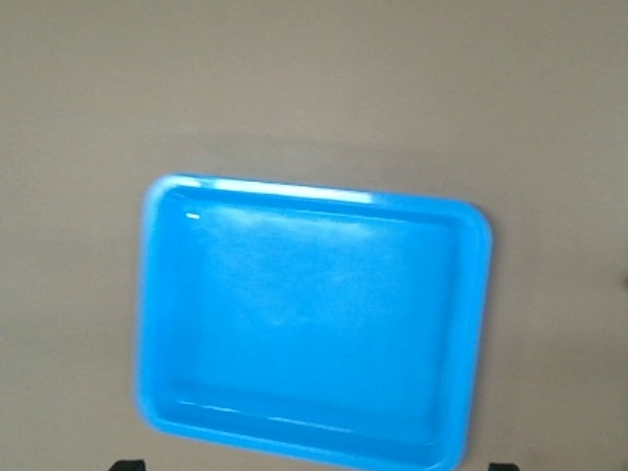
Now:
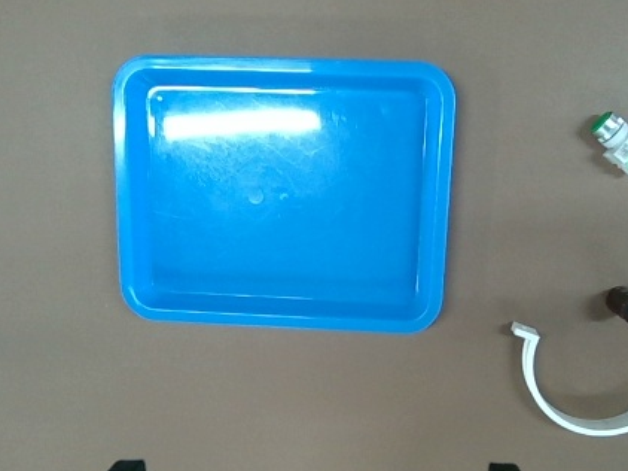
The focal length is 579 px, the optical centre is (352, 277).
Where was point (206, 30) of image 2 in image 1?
[242, 150]
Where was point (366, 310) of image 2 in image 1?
[382, 449]
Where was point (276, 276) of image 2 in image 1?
[291, 400]
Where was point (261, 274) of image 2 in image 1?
[276, 397]
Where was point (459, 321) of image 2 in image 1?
[482, 470]
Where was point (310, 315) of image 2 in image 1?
[321, 448]
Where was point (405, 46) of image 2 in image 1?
[442, 179]
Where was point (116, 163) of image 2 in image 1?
[142, 271]
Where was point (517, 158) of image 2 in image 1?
[556, 304]
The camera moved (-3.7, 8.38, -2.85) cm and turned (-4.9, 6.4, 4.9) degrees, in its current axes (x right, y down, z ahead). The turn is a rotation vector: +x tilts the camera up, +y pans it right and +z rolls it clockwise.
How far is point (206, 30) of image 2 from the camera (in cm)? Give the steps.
In image 1: (242, 150)
Lens distortion: small
Corrected for the turn = (242, 150) rotated by (4.9, -6.4, -4.9) degrees = (157, 106)
Parallax in y = 106 − 30 = 76 px
Pixels from centre = 106 − 277 = -171 px
Depth = (focal length × move down − pixels from centre × move ahead) ÷ parallax = (579 × 8.38 − (-171) × (-2.85)) ÷ 76 = (4852.02 − 487.35) ÷ 76 = 4364.67 ÷ 76 = 57.4 cm
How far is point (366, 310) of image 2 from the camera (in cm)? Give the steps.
In image 1: (382, 449)
Lens distortion: small
Corrected for the turn = (382, 449) rotated by (4.9, -6.4, -4.9) degrees = (330, 396)
Parallax in y = 396 − 310 = 86 px
Pixels from centre = 396 − 277 = 119 px
Depth = (focal length × move down − pixels from centre × move ahead) ÷ parallax = (579 × 8.38 − 119 × (-2.85)) ÷ 86 = (4852.02 − (-339.15)) ÷ 86 = 5191.17 ÷ 86 = 60.4 cm
